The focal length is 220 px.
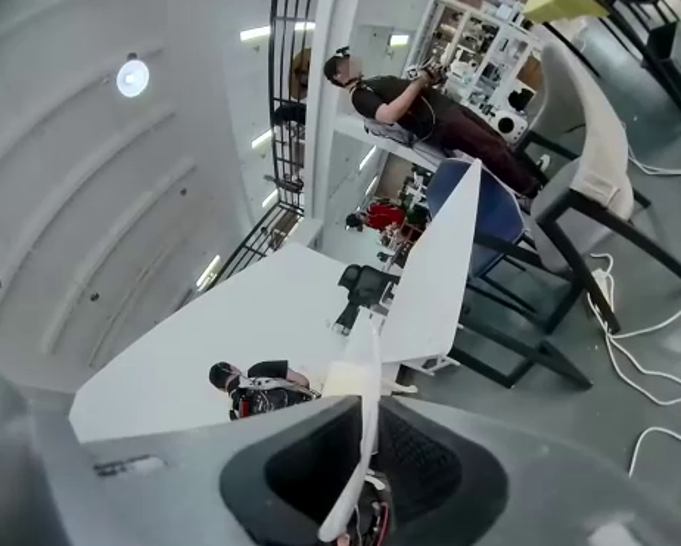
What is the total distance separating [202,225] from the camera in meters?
5.83

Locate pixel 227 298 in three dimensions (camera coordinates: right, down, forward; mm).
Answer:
(-1354, 294, 2569)

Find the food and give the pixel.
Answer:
(344, 382)

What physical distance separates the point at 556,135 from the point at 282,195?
559.3 cm

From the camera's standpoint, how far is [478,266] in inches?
37.26

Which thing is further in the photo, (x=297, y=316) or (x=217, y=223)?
(x=217, y=223)

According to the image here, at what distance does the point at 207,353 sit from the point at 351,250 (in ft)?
14.44

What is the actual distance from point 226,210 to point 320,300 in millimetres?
5014

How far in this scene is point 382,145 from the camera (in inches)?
121.65

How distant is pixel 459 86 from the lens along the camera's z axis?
220.0cm

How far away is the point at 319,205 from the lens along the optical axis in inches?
190.91

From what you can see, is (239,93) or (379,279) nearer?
(379,279)

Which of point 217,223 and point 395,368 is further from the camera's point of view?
point 217,223

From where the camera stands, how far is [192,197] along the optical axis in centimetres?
499.4

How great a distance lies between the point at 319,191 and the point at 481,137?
366.3cm

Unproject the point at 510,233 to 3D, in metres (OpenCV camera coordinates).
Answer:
(0.711, -0.177, 0.778)

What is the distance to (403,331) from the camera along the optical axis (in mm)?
698

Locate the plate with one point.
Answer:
(366, 413)

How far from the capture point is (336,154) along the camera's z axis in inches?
157.82
